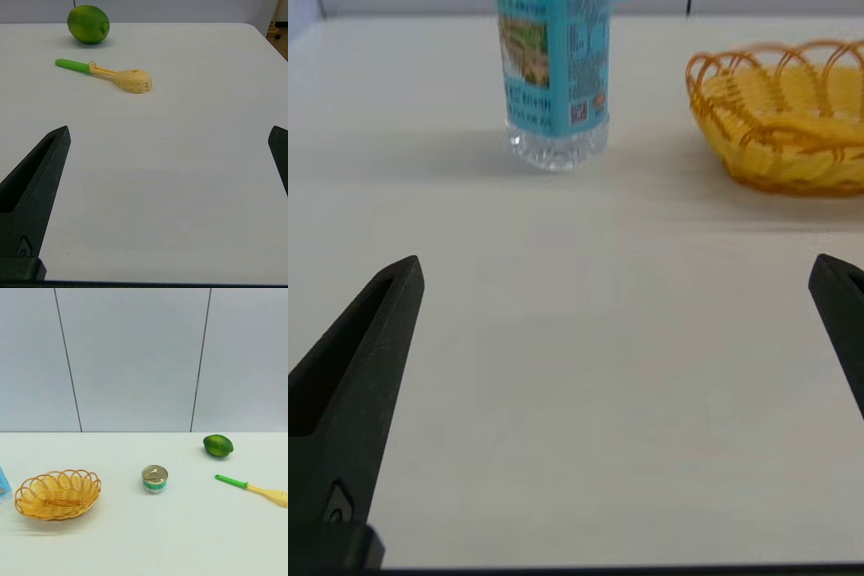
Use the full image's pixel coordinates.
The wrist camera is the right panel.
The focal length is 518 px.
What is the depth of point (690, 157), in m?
0.343
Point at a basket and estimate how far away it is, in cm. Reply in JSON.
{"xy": [844, 112], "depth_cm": 34.4}
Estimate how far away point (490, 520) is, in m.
0.171
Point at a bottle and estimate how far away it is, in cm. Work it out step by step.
Location: (555, 81)
Opposite edges: (504, 85), (608, 85)
Span in the image = 608 - 504 = 104 px
Actual span ≈ 6.1 cm
Depth = focal length × actual span / span in the image = 518 × 6.1 / 104 = 30.4 cm
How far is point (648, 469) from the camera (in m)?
0.184
